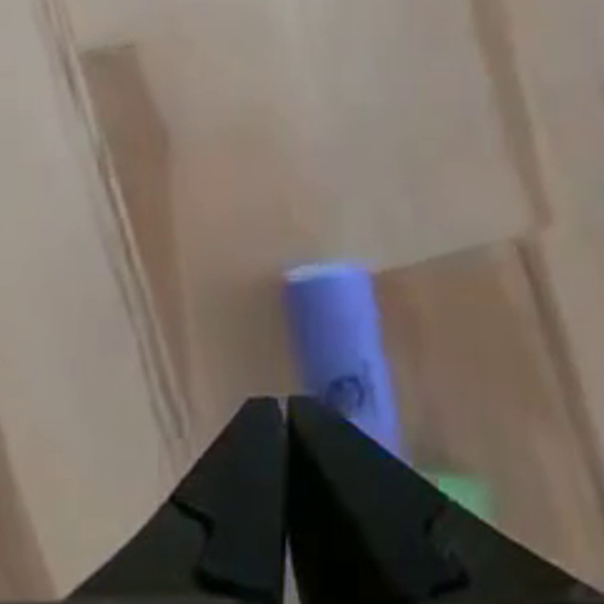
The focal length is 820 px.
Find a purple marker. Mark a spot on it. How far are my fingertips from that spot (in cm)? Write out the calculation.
Where the fingertips would meet: pixel (292, 428), depth: about 10.9 cm
Purple marker: pixel (342, 354), depth: about 16.4 cm
Ahead = object depth - fingertip depth = 16.4 - 10.9 = 5.5 cm
Right of the fingertips: about 1.5 cm
Down from the fingertips: about -0.5 cm
Total distance = sqrt(ahead^2 + right^2 + down^2) = sqrt(5.5^2 + 1.5^2 + (-0.5)^2) = 5.7 cm
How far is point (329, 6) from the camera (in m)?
0.168
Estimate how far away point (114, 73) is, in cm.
17.5
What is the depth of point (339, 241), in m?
0.175
